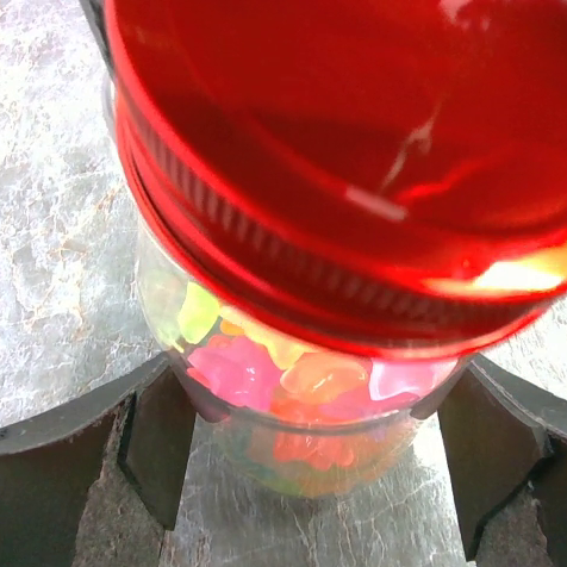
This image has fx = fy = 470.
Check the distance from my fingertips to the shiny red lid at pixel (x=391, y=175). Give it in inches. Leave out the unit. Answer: 4.0
